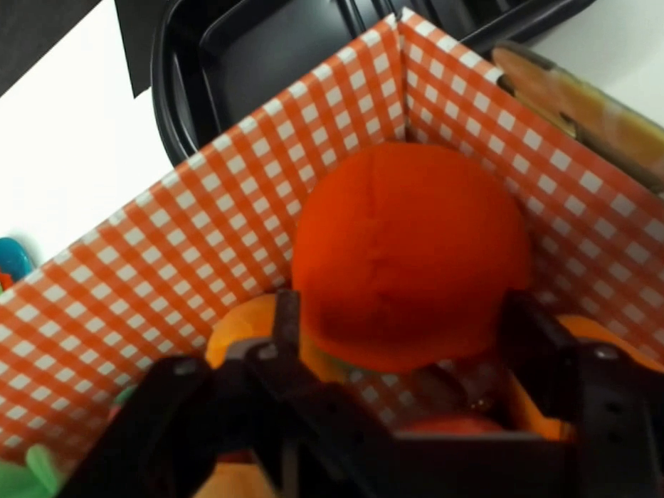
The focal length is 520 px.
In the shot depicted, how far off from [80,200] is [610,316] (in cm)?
35.1

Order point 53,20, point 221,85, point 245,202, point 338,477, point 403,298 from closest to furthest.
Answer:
point 338,477 → point 403,298 → point 245,202 → point 221,85 → point 53,20

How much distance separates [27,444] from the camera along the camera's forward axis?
0.641ft

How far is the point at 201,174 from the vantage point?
0.167 meters

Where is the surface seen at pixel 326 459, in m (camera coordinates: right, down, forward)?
(-0.001, 0.035, 0.086)

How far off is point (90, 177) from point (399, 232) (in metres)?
0.300

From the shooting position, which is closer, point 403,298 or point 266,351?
point 266,351

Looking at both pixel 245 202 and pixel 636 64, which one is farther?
pixel 636 64

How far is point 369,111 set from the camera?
190 millimetres

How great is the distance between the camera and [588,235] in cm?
16.8

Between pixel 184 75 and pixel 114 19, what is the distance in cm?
12.5

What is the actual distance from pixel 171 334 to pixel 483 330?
0.389 ft

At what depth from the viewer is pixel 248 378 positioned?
0.389 feet

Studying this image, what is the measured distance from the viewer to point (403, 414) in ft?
0.724

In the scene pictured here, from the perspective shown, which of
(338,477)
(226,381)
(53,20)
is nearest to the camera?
(338,477)

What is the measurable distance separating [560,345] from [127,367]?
15.6 centimetres

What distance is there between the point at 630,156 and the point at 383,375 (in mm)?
127

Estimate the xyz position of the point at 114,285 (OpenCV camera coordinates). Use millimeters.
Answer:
(-75, 13, 175)

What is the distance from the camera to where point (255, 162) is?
17.7 centimetres

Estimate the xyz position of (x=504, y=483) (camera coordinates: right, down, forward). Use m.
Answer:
(0.028, 0.038, 0.087)

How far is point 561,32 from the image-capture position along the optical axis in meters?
0.240

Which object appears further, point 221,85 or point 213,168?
point 221,85

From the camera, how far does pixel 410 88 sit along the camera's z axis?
189 millimetres
